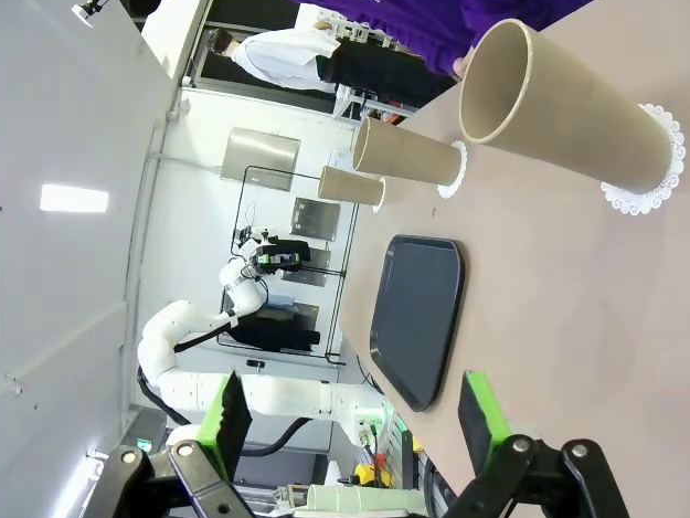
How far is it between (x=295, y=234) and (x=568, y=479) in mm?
4337

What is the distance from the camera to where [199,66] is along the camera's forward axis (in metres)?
4.407

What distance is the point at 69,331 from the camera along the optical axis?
8.674ft

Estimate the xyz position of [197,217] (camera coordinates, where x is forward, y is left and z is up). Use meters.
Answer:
(4.247, 1.647, 0.474)

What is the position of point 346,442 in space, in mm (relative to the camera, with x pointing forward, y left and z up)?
(3789, -12, -1863)

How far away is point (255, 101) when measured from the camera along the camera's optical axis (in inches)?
172.25

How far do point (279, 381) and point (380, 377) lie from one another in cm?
33.9

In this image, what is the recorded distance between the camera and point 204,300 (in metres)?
4.232

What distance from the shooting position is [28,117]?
1.692m

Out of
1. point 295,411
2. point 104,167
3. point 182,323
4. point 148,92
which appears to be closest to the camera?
point 295,411

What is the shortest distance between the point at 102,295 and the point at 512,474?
13.028ft

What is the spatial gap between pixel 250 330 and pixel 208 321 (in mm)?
2997

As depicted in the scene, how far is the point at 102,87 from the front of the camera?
2.509m

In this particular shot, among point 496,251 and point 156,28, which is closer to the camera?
point 496,251

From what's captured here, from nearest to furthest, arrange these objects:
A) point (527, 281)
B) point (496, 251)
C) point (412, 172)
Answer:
1. point (527, 281)
2. point (496, 251)
3. point (412, 172)

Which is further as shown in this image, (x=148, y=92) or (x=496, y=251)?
(x=148, y=92)

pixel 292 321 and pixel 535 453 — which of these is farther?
pixel 292 321

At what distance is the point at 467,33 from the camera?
2.169 feet

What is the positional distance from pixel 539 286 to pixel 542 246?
0.137ft

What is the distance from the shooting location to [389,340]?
30.63 inches

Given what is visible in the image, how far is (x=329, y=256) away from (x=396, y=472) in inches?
138.10

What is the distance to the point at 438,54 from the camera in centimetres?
75.1

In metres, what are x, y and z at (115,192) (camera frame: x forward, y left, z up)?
(3.251, 2.118, 0.624)
